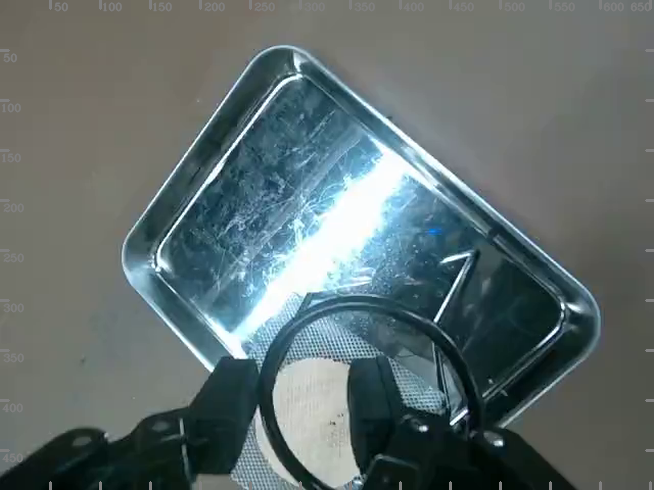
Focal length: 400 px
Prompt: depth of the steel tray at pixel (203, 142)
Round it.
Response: 27 centimetres

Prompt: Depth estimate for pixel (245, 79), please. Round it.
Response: 25 centimetres

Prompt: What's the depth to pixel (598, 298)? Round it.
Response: 22 centimetres

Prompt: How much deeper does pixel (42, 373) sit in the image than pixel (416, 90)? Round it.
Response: 10 centimetres

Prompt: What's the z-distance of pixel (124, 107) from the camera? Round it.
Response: 31 centimetres

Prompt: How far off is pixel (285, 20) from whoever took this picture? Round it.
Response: 27 centimetres

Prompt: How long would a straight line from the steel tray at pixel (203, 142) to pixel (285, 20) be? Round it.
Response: 10 centimetres

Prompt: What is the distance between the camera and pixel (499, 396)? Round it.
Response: 24 centimetres

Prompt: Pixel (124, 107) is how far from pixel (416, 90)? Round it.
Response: 22 centimetres

